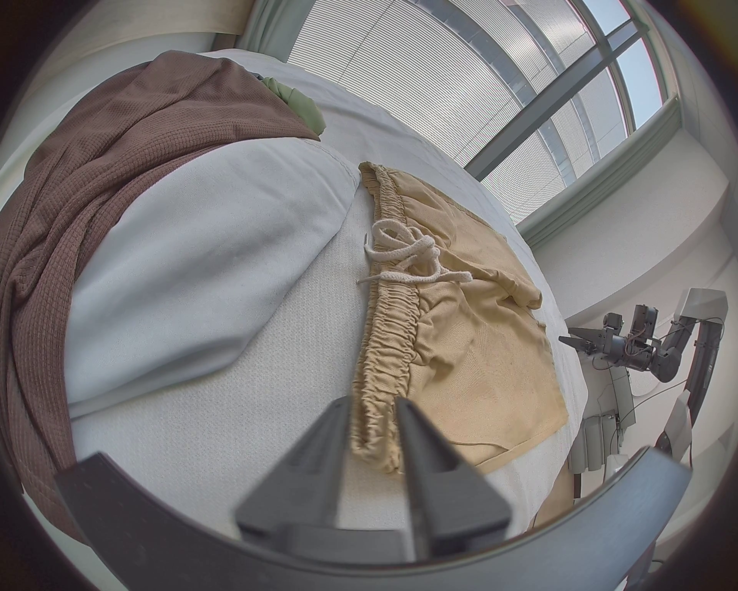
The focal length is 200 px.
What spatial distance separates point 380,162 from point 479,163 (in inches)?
51.35

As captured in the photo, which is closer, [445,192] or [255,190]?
[255,190]

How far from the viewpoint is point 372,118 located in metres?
0.446

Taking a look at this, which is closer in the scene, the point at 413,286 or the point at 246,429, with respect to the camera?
the point at 246,429

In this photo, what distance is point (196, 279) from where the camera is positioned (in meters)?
0.074

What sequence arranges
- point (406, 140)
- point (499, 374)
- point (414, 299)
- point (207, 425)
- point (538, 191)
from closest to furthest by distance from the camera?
1. point (207, 425)
2. point (414, 299)
3. point (499, 374)
4. point (406, 140)
5. point (538, 191)

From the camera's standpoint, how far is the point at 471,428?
5.68 inches

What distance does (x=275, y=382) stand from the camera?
0.306ft

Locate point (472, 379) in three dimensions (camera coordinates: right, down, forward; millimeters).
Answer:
(103, 82, 176)

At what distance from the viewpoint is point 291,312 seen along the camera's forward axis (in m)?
0.117

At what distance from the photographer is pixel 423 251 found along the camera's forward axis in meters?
0.159

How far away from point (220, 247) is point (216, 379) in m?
0.065

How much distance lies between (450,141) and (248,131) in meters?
1.413

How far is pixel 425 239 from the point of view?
0.149m

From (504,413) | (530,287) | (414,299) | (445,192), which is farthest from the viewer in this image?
(445,192)

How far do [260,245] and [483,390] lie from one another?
0.232m

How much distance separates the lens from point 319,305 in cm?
13.0

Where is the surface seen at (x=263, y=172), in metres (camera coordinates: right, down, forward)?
(-0.066, -0.079, 0.105)

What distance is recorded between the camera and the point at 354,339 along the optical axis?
0.131 metres

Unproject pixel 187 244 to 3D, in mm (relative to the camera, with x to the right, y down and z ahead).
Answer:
(-82, -24, 69)

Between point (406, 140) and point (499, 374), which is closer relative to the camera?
point (499, 374)

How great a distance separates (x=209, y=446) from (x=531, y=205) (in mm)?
2106

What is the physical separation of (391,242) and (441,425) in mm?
151
